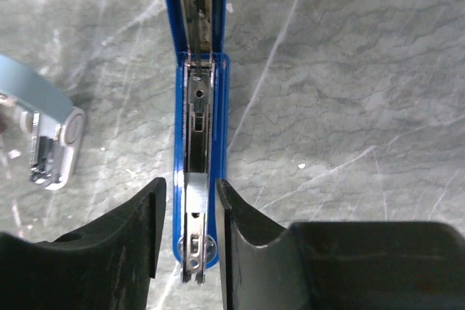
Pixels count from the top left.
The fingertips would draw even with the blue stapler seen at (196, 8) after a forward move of 4.1 centimetres.
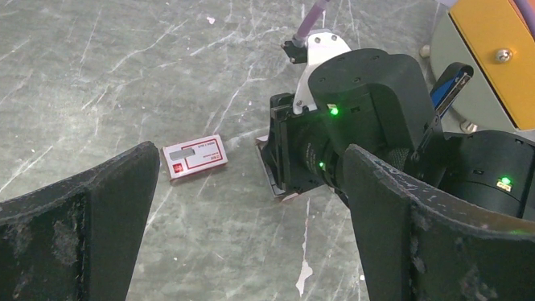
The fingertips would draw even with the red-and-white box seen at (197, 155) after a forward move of 13.0 centimetres.
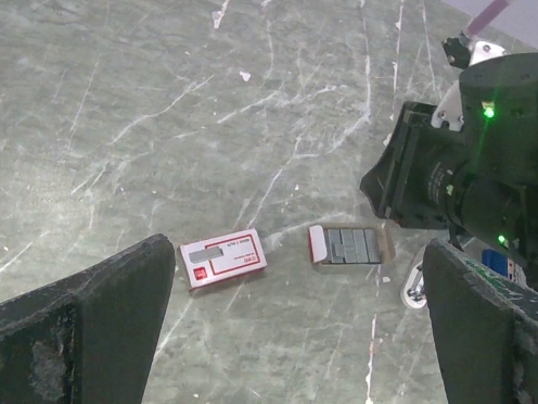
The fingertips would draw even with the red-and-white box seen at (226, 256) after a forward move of 12.9 centimetres.
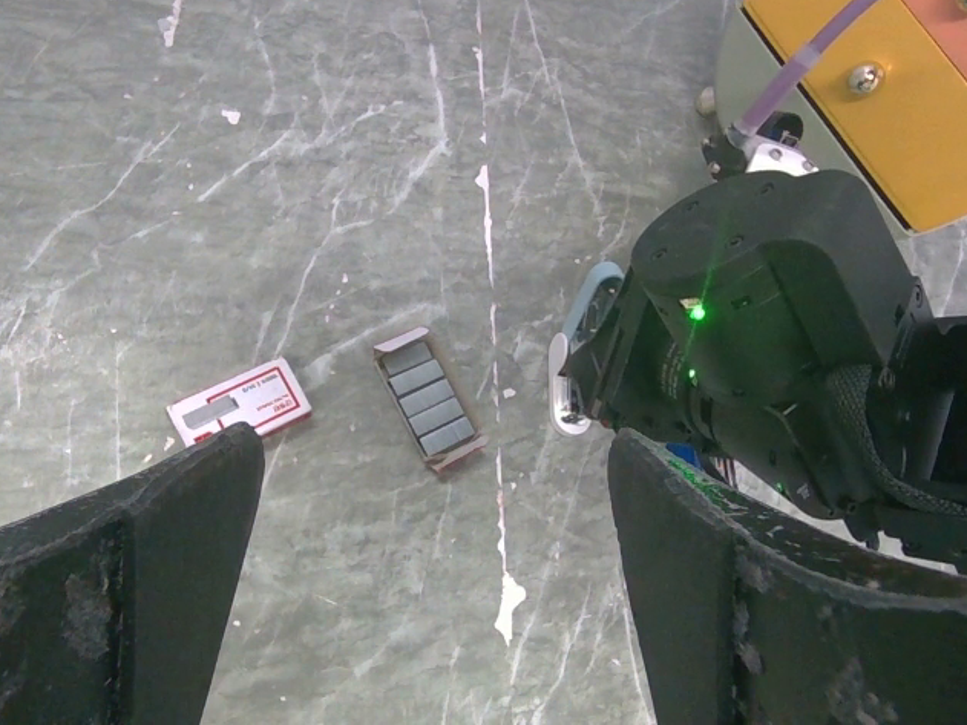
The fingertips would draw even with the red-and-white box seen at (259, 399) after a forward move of 13.3 centimetres.
